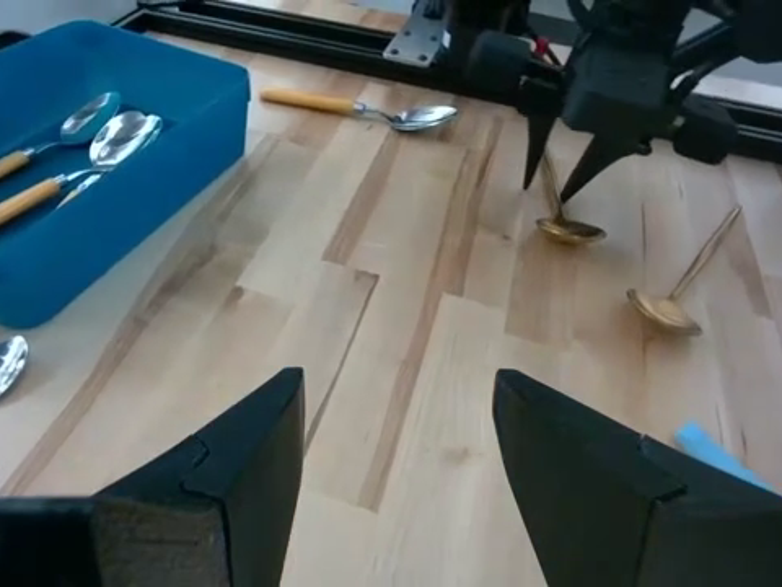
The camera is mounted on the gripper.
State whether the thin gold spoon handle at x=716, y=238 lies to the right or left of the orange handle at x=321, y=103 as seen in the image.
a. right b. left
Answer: a. right
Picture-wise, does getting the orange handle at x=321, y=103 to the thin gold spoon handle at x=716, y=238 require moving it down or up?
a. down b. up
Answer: a. down
